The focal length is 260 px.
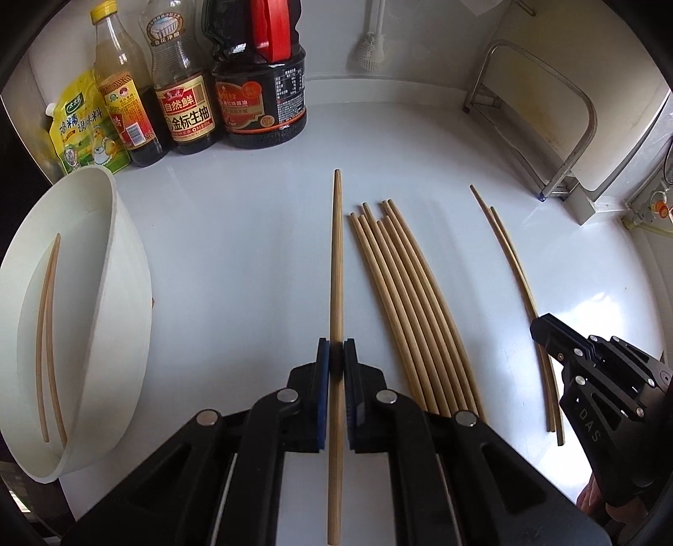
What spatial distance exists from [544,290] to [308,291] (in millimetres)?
233

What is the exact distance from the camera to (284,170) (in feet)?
0.78

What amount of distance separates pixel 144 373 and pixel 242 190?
0.602 feet

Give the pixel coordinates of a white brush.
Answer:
(372,45)

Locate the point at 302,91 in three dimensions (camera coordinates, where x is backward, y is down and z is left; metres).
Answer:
(-0.221, -0.204, 0.036)

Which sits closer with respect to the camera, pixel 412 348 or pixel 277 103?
pixel 412 348

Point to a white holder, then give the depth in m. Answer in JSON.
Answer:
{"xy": [122, 303], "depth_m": 0.113}

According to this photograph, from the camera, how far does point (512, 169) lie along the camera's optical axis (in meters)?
0.28

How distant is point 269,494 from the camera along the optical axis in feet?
0.13

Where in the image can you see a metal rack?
(567, 139)

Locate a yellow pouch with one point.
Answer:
[84,125]

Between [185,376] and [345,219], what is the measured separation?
180mm

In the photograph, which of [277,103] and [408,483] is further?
[277,103]

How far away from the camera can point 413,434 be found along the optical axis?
6.0cm

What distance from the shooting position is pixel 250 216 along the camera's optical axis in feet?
0.70

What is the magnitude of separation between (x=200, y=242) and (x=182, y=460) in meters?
0.19

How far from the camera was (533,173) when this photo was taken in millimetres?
252

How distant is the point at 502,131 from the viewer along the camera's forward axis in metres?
0.28

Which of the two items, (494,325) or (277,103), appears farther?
(277,103)

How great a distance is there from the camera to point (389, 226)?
0.695 feet

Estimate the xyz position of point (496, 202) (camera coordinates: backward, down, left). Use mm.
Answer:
(-242, -90, -182)
